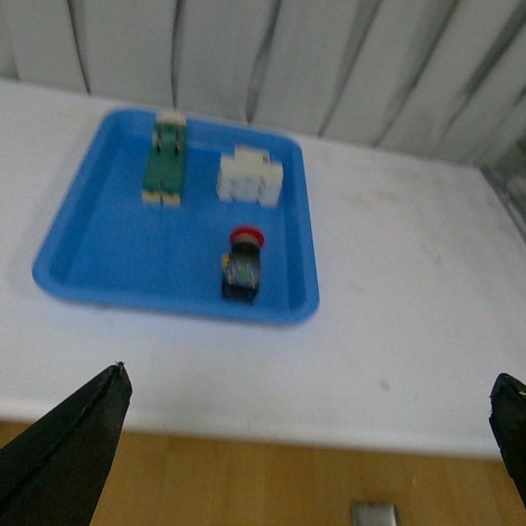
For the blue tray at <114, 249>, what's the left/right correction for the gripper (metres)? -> 0.163 metres to the left.
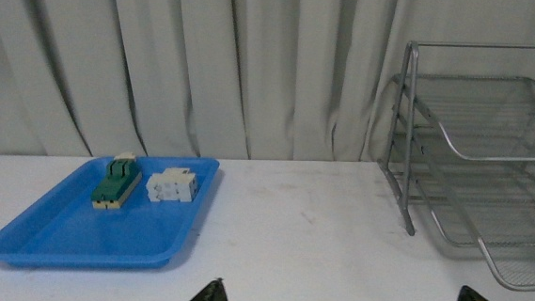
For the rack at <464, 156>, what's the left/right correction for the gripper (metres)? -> 0.192 metres to the right.
